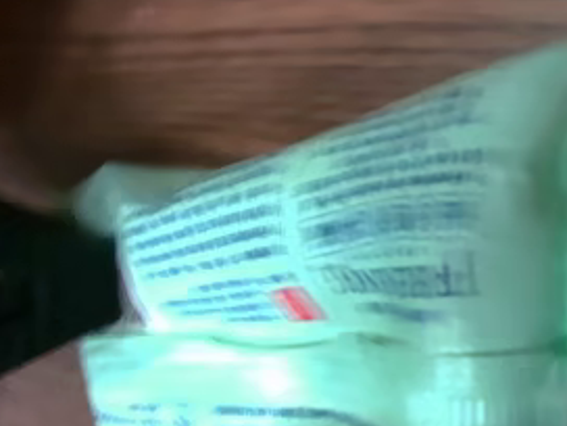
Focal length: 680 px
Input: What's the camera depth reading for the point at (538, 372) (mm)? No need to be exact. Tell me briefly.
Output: The depth is 69 millimeters.
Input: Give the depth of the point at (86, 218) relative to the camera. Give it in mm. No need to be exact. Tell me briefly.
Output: The depth is 146 millimeters.
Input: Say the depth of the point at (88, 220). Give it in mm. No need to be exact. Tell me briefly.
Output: About 145 millimeters from the camera.
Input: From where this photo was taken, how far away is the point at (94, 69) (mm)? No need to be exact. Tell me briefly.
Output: About 143 millimeters.
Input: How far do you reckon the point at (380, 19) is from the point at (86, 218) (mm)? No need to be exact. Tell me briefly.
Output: approx 77 millimeters
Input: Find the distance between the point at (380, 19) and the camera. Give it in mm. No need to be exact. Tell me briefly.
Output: Approximately 99 millimeters.
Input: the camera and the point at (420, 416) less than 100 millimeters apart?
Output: Yes
